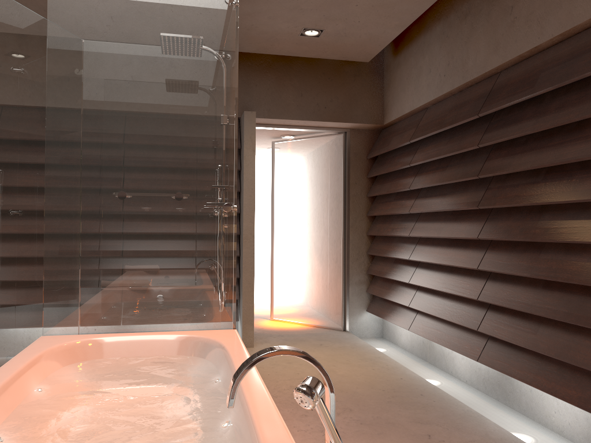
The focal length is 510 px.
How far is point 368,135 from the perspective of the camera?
509 centimetres

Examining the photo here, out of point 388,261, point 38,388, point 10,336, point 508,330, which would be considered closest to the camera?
point 38,388

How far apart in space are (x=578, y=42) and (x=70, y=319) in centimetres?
280

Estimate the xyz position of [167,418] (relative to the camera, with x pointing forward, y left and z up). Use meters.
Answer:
(1.58, 0.40, -0.61)

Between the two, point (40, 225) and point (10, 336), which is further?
point (40, 225)

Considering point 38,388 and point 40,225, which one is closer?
point 38,388

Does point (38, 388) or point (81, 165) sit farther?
point (81, 165)

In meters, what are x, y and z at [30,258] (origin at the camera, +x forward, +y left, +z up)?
(2.83, 1.46, -0.20)

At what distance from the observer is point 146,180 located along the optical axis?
2493 millimetres

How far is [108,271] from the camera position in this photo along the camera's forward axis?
245 centimetres

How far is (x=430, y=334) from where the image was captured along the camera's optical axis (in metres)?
3.77

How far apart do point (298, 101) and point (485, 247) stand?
227 cm

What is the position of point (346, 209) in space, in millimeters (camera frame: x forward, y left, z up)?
(5064, -500, 117)

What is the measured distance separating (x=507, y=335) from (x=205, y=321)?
1675 millimetres

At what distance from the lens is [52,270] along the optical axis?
7.86 ft

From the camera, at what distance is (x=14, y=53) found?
8.87 feet

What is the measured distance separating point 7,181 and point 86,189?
1.81 ft

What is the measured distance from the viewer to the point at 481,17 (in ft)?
10.8

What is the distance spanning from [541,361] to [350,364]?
4.78 ft

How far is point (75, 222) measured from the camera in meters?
2.42

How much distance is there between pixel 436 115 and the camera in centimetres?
388

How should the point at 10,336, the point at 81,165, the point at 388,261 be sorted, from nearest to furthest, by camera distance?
the point at 81,165 < the point at 10,336 < the point at 388,261

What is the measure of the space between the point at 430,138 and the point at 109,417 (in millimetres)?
3179
